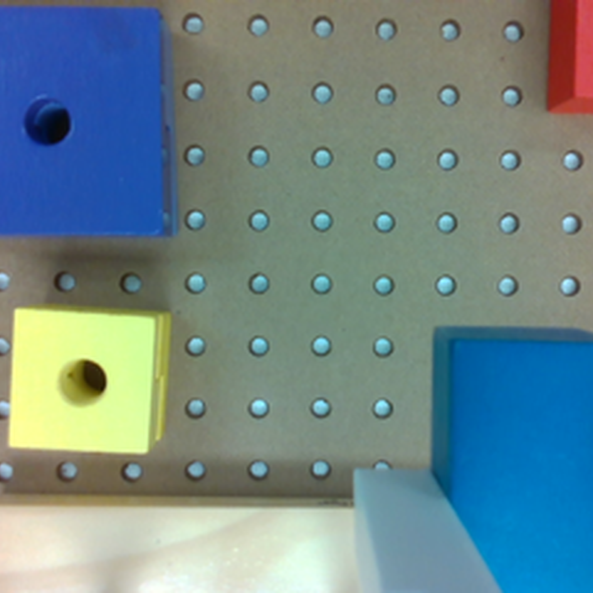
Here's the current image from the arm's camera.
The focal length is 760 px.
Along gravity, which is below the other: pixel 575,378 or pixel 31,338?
pixel 31,338

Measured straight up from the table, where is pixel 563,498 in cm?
roughly 18.1 centimeters

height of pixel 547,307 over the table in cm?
roughly 0.0 centimeters

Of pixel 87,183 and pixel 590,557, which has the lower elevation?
pixel 87,183

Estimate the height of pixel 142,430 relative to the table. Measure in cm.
roughly 3.0 centimeters

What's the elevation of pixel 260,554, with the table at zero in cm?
roughly 1.6 centimeters

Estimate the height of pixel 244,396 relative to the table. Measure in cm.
roughly 0.0 centimeters

